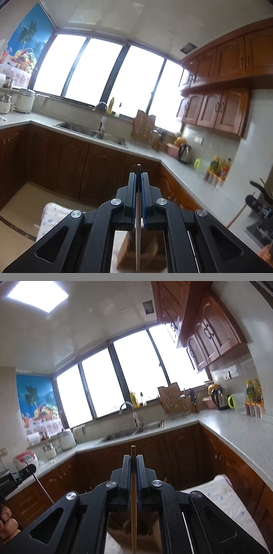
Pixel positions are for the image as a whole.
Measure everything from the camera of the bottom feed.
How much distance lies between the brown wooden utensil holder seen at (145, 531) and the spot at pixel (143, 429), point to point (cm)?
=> roughly 130.4 centimetres
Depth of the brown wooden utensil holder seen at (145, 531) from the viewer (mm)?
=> roughly 214 millimetres
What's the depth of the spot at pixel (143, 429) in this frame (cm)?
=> roughly 151.2 centimetres
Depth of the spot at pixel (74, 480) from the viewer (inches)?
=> roughly 48.5 inches
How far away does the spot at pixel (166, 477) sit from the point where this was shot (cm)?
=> roughly 123.1 centimetres
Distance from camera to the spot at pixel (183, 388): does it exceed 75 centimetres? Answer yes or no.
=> yes
